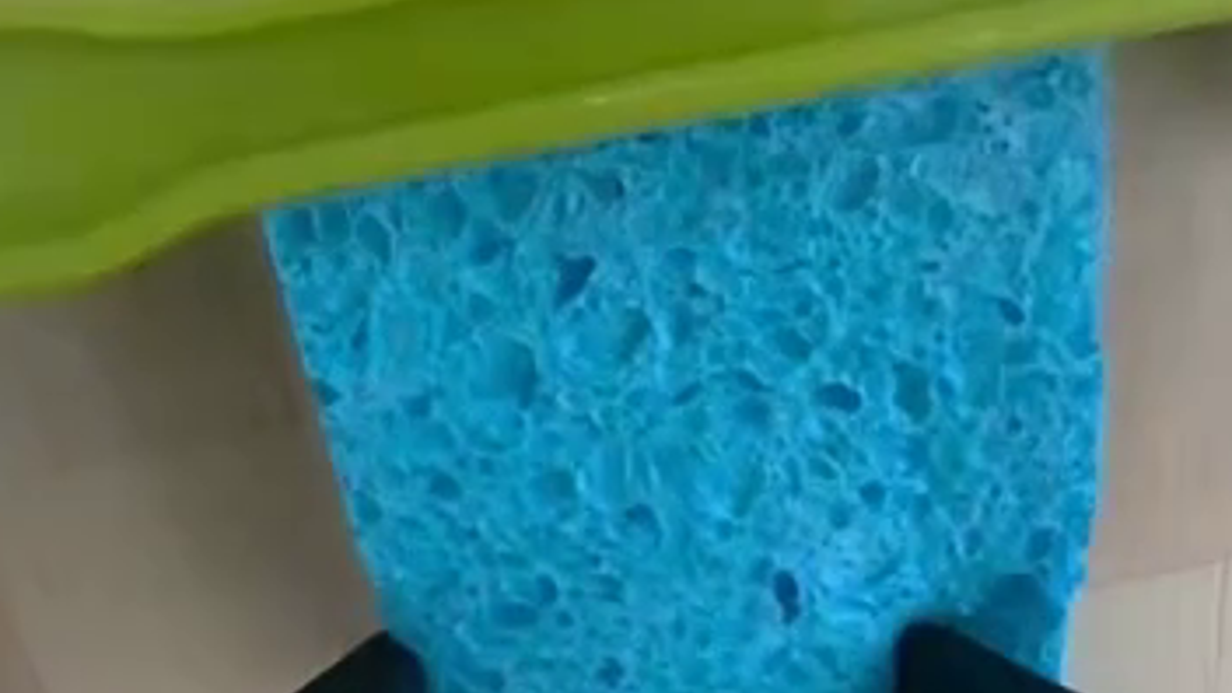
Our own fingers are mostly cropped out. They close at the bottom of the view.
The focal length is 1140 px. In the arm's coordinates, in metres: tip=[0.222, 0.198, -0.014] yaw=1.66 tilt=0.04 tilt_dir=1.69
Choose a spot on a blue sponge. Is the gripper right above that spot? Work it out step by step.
Blue sponge: at (687, 474)
Spot straight below the gripper: (688, 687)
Error right in the picture: about -0.002 m
Error up in the picture: about 0.024 m
Picture right, in the arm's axes = (cos(yaw), sin(yaw)) = (cos(1.66), sin(1.66)) = (-0.089, 0.996)
Picture up, in the arm's axes = (-sin(yaw), cos(yaw)) = (-0.996, -0.089)
Move = error right * picture right + error up * picture up = -0.002 * (-0.089, 0.996) + 0.024 * (-0.996, -0.089) = (-0.024, -0.004) m
New position = tip + move = (0.222, 0.198) + (-0.024, -0.004) = (0.198, 0.194) m
Length of the move = sqrt((-0.024)^2 + (-0.004)^2) = 0.024 m
Lined up (within 0.02 m)? 0.024 >= 0.02, so no
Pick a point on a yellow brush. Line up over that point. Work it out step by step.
Yellow brush: at (446, 68)
Spot straight below the gripper: (688, 687)
Error right in the picture: about -0.021 m
Error up in the picture: about 0.056 m
Picture right, in the arm's axes = (cos(yaw), sin(yaw)) = (cos(1.66), sin(1.66)) = (-0.089, 0.996)
Picture up, in the arm's axes = (-sin(yaw), cos(yaw)) = (-0.996, -0.089)
Move = error right * picture right + error up * picture up = -0.021 * (-0.089, 0.996) + 0.056 * (-0.996, -0.089) = (-0.054, -0.026) m
New position = tip + move = (0.222, 0.198) + (-0.054, -0.026) = (0.168, 0.172) m
Length of the move = sqrt((-0.054)^2 + (-0.026)^2) = 0.060 m
Already lined up (within 0.02 m)? 0.060 >= 0.02, so no
